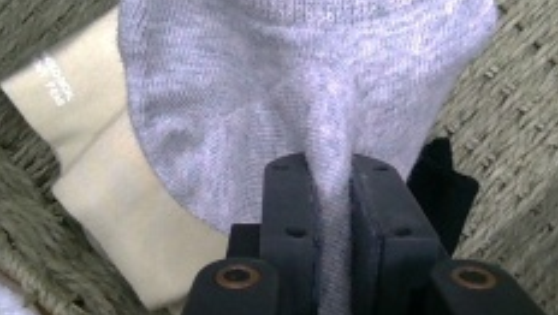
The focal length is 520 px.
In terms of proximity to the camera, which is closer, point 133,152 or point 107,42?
point 133,152

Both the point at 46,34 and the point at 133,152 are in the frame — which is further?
the point at 46,34

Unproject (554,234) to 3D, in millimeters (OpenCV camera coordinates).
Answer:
(113, 32, 209)

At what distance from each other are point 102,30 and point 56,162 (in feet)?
0.18

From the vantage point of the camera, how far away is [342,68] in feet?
0.39

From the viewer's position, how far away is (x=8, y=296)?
13.2 centimetres

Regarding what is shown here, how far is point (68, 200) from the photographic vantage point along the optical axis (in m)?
0.18

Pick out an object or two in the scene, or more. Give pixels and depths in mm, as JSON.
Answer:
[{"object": "cream sock", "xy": [107, 183], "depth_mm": 176}, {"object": "grey sock", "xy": [311, 44], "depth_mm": 117}, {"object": "black sock", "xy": [443, 183], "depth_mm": 183}]

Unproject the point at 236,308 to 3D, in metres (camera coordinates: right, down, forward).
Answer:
(-0.006, 0.020, 0.068)

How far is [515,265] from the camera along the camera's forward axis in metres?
0.21

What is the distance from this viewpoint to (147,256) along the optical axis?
0.571 ft

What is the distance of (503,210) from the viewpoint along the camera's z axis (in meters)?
0.21

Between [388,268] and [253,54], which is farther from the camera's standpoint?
[253,54]

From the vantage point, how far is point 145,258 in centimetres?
17.4

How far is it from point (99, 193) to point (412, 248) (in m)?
0.12

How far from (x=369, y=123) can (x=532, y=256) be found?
0.406ft

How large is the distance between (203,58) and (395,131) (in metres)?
0.05

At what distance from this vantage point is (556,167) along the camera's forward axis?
21.0cm
